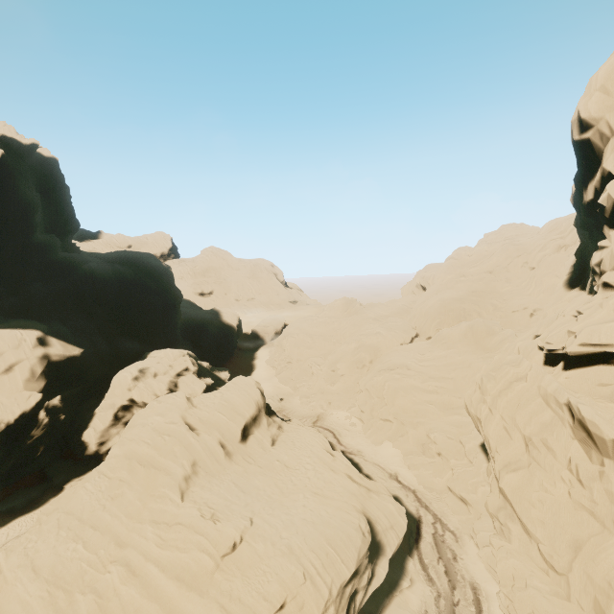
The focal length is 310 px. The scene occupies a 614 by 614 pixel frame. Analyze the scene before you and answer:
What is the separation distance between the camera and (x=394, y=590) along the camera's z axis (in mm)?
22406

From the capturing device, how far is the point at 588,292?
17859mm

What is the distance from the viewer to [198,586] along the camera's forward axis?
53.0 feet

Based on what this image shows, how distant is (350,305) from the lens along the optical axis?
2408 inches

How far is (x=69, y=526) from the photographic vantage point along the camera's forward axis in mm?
20172

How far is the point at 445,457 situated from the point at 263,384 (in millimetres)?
38183

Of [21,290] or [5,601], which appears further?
[21,290]

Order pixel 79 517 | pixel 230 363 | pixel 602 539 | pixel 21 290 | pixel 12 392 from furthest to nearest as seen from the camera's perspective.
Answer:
1. pixel 230 363
2. pixel 21 290
3. pixel 12 392
4. pixel 79 517
5. pixel 602 539

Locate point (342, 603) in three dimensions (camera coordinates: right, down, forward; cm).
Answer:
(209, 1723, 1781)

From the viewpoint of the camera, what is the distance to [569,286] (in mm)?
22344

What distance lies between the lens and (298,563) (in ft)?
57.6

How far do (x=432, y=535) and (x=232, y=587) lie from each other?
60.2ft

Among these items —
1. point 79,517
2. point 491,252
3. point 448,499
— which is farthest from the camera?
point 491,252

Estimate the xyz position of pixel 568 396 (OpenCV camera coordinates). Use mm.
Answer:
(11809, 4052, 13867)

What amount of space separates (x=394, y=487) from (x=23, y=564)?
2938 centimetres

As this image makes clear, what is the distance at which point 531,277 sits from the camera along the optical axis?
4416 centimetres

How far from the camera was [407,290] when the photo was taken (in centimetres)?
7138

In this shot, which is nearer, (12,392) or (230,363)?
(12,392)

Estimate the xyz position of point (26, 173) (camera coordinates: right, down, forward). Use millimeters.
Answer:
(-39790, -18977, 43531)

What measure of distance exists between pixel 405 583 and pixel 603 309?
902 inches

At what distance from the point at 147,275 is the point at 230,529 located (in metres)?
53.8

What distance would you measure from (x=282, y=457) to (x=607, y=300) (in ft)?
80.4
